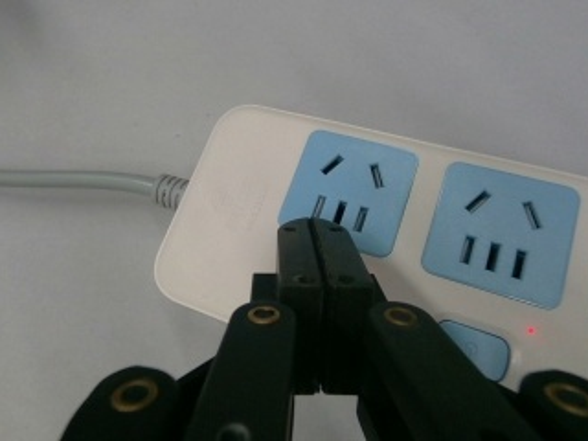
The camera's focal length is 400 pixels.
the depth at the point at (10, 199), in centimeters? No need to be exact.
Approximately 17 centimeters
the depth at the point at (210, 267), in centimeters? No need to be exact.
Approximately 12 centimeters
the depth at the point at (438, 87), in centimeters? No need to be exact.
Approximately 16 centimeters
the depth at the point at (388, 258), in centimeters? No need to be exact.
Approximately 11 centimeters
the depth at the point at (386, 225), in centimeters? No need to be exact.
Approximately 12 centimeters
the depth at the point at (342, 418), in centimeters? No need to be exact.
Approximately 13 centimeters
